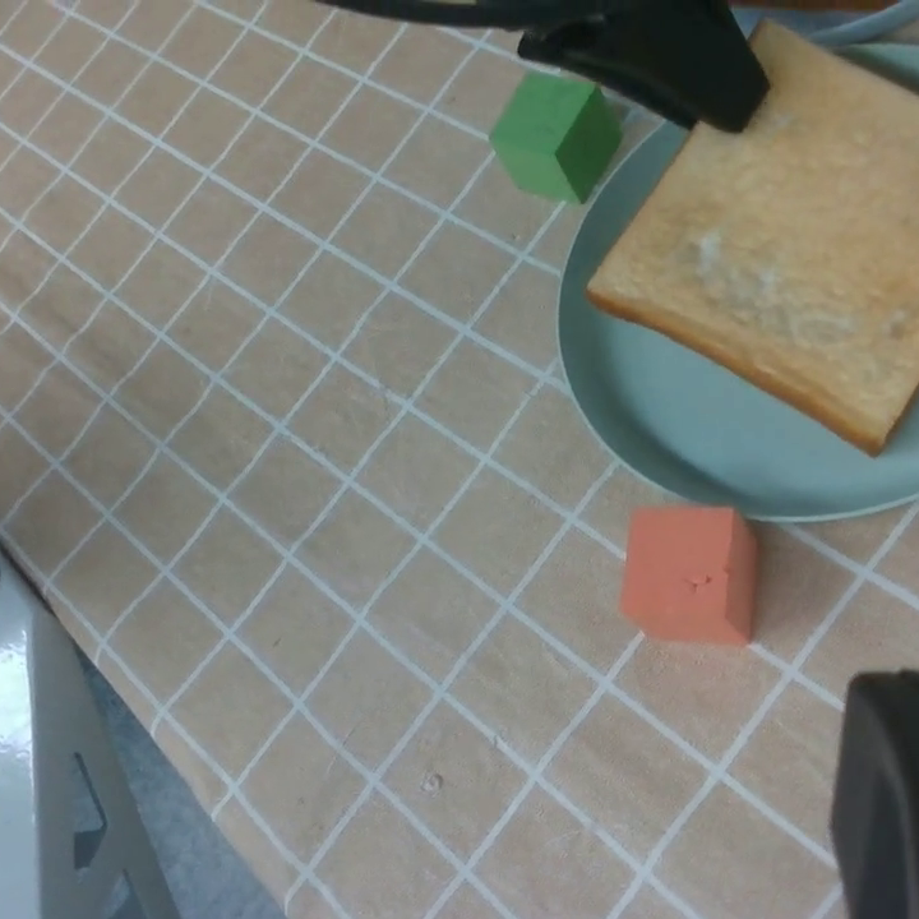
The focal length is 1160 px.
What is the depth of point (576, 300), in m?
0.447
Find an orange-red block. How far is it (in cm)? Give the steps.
Location: (689, 575)
Opposite edges: (684, 641), (695, 507)
Span in the image = √((695 − 684)² + (641 − 507)²) = 134 px
True span ≈ 4.5 cm
Depth = focal length × true span / span in the image = 1160 × 4.5 / 134 = 39.0 cm
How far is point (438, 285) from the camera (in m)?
0.498
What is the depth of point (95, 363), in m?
0.571
